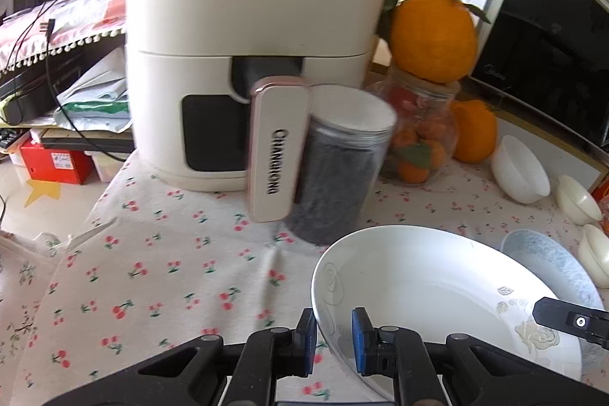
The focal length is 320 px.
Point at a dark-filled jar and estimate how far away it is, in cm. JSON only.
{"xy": [337, 165], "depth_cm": 21.7}
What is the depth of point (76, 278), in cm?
19.7
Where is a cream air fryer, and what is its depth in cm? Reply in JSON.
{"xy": [251, 66], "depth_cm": 18.0}
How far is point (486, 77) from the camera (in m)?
0.385
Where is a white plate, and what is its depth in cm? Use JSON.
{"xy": [427, 289], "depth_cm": 20.7}
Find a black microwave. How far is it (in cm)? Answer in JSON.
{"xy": [568, 49], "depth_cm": 32.2}
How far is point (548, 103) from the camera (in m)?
0.399
